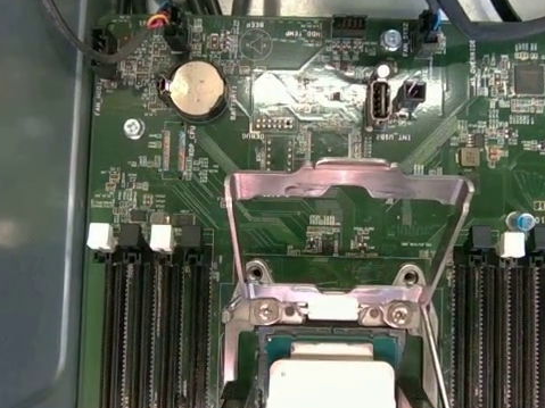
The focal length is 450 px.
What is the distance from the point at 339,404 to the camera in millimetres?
144

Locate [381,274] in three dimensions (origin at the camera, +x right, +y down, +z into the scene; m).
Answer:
(0.039, 0.025, 0.160)

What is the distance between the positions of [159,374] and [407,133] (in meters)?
0.124

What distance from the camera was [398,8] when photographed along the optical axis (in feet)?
0.596

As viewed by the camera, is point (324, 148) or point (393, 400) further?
point (324, 148)

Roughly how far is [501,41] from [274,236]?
11.2cm

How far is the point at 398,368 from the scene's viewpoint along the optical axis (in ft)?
0.498

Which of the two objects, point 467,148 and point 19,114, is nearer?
point 19,114

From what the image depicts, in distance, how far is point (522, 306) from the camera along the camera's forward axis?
0.499 feet

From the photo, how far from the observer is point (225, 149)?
0.167 m

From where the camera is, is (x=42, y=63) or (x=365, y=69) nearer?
(x=42, y=63)

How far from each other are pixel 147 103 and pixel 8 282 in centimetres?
7.7

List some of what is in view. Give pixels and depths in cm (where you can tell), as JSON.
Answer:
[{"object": "cpu cover", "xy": [348, 175]}, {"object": "green motherboard", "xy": [505, 151], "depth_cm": 16.1}]

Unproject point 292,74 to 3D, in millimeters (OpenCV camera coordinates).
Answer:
(8, -48, 168)

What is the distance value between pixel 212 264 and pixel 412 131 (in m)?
0.088

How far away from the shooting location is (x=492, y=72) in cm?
16.4

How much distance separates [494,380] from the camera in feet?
0.499

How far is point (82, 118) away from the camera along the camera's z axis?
0.550 feet
